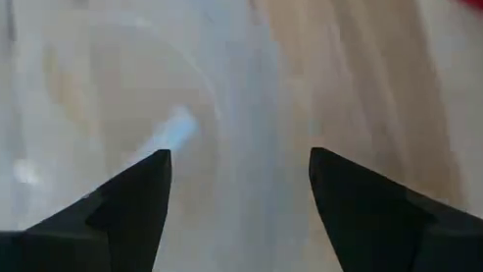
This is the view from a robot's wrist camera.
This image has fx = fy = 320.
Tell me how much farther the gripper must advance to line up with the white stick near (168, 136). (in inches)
1.0 in
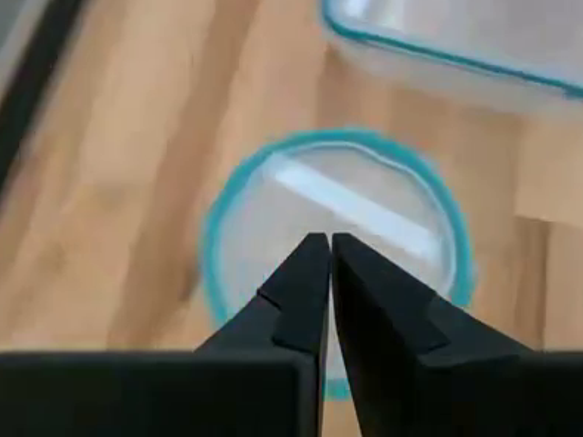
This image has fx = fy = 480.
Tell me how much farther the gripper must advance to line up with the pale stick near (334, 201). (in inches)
3.7 in
